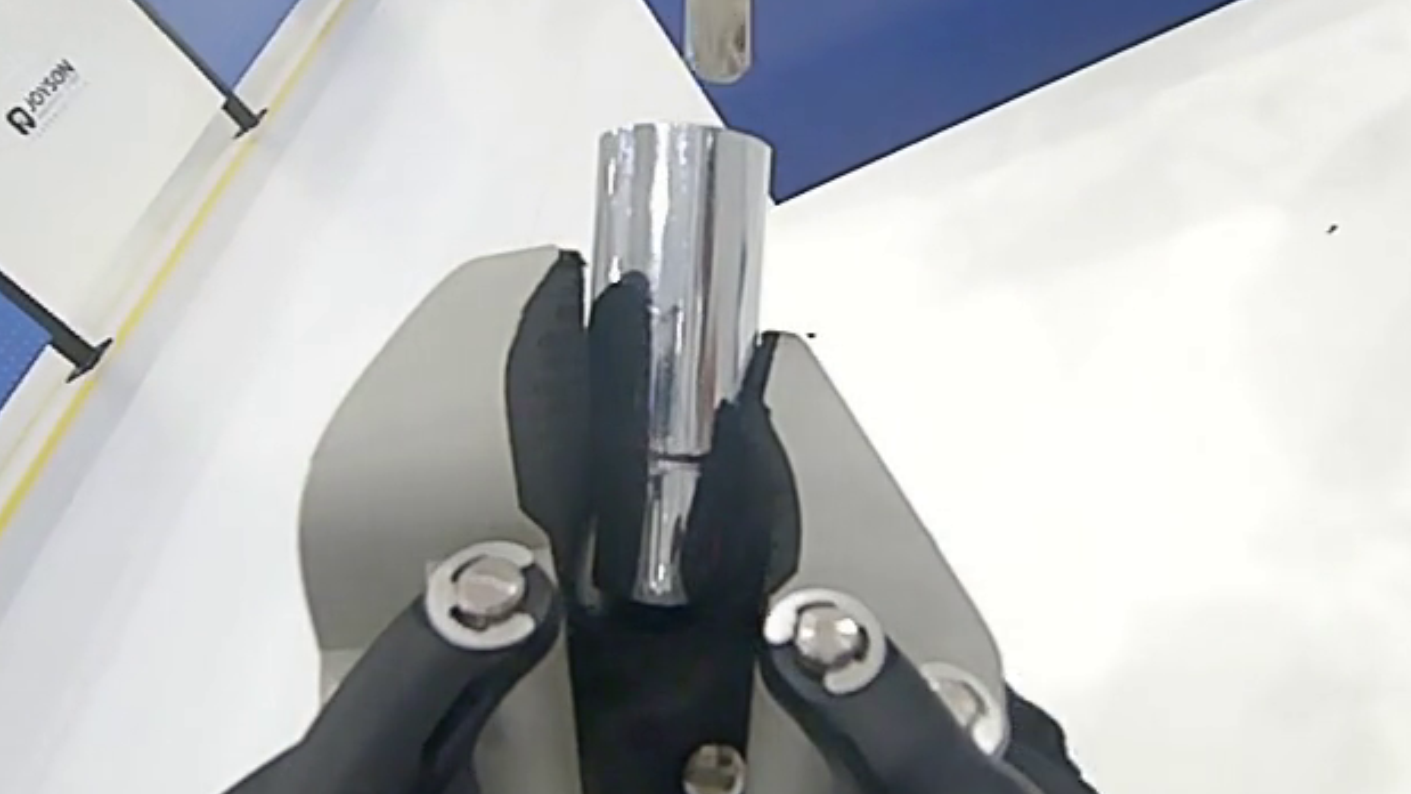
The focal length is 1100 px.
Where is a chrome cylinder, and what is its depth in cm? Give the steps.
Location: (687, 197)
Opposite edges: (651, 603), (688, 126)
Size in pixels = √((688 - 651)² + (603 - 126)²) = 478 px
True size ≈ 5.0 cm
Distance = focal length · true size / size in pixels = 1100 · 5.0 / 478 = 11.5 cm
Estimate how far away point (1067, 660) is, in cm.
39.0
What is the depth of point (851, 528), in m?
0.102
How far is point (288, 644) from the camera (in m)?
1.786
